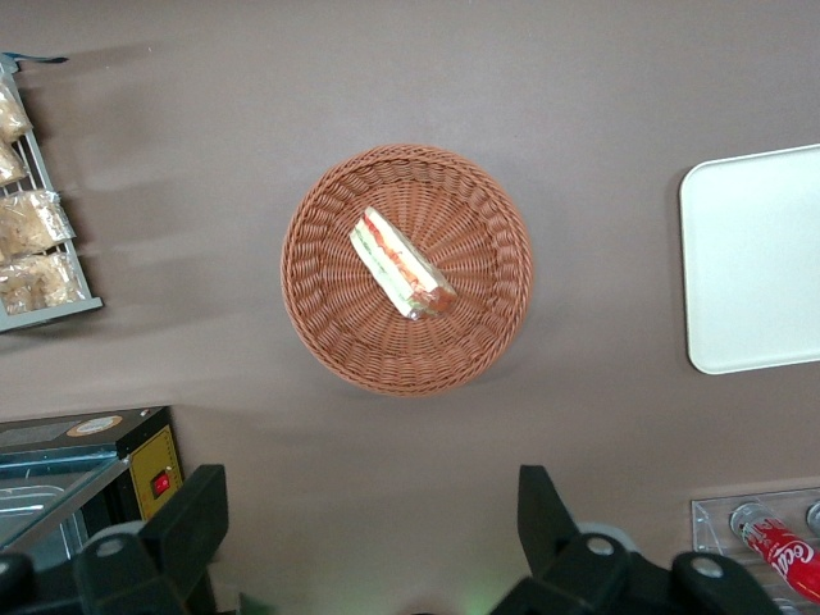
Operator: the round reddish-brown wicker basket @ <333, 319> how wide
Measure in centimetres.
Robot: The physical width of the round reddish-brown wicker basket @ <333, 319> comes out to 29.0 centimetres.
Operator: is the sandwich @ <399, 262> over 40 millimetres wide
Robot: Yes
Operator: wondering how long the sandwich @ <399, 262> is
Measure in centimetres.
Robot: Tip to tip, the sandwich @ <399, 262> measures about 14.6 centimetres.
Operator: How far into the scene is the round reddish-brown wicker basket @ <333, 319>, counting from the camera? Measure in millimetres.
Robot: The round reddish-brown wicker basket @ <333, 319> is at a depth of 636 millimetres.
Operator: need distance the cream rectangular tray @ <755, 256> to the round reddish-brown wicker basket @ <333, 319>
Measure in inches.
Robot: The cream rectangular tray @ <755, 256> and the round reddish-brown wicker basket @ <333, 319> are 20.8 inches apart.
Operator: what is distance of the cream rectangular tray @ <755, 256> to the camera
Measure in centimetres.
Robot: The range from the camera to the cream rectangular tray @ <755, 256> is 60.7 centimetres.
